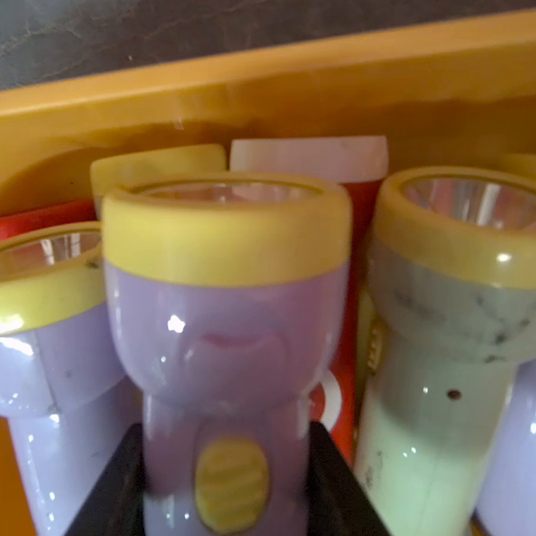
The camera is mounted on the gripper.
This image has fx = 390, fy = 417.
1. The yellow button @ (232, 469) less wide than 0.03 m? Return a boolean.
True
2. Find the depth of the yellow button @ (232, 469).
6.8 cm or so.
